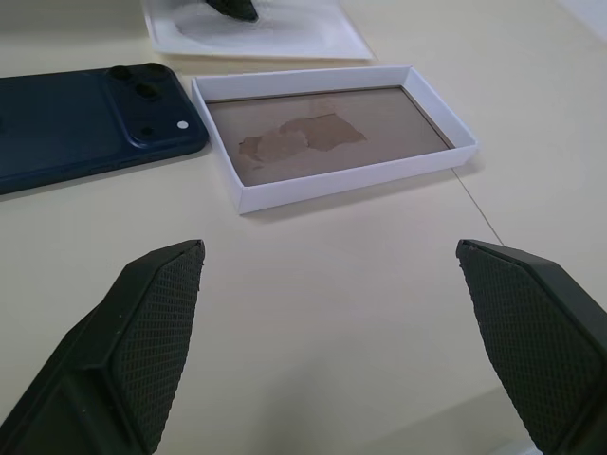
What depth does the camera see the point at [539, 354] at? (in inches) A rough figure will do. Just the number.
3

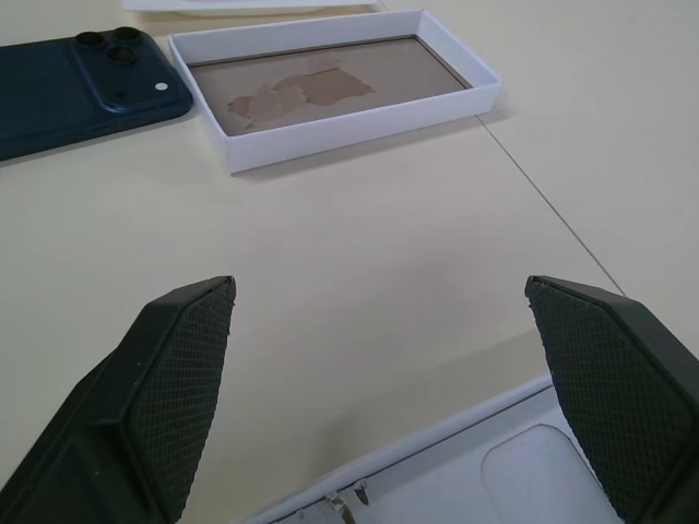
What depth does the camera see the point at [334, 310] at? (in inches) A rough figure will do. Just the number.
7

